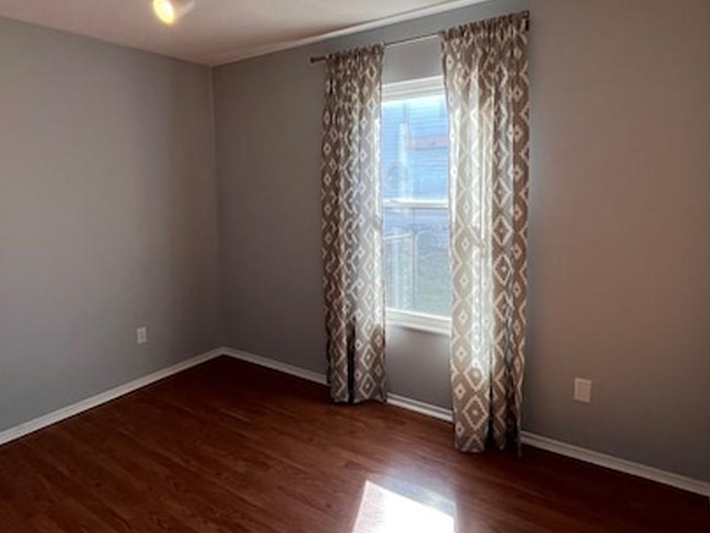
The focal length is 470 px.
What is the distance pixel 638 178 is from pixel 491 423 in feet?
4.58

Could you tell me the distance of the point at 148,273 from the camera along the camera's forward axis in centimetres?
328

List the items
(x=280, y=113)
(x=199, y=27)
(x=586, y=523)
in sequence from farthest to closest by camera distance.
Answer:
1. (x=280, y=113)
2. (x=199, y=27)
3. (x=586, y=523)

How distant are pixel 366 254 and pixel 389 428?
1.01 m

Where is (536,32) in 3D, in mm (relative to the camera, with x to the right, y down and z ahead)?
(878, -1140, 2214)

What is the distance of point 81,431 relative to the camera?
8.99ft

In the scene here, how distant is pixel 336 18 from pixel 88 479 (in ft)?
8.95

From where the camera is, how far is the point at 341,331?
303 cm

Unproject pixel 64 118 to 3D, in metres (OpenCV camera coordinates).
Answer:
(-1.75, -0.89, 2.67)

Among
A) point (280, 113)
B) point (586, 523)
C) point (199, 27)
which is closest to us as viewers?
point (586, 523)

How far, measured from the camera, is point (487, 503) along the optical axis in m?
2.19

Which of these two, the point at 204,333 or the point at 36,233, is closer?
the point at 36,233

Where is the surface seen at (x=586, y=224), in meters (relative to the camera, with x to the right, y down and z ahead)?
(1.09, -0.21, 2.26)

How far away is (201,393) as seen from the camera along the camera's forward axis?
3.23 meters

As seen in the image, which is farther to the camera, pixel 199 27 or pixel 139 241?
pixel 139 241

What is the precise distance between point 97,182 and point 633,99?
299 centimetres

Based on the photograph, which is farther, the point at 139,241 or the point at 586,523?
the point at 139,241

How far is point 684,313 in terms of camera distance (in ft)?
6.95

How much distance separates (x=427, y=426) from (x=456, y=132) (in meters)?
1.67

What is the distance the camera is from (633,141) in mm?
2086

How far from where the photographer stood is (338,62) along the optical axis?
2.80 m

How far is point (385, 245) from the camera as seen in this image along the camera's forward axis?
2977 millimetres

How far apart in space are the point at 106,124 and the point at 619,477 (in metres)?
3.44
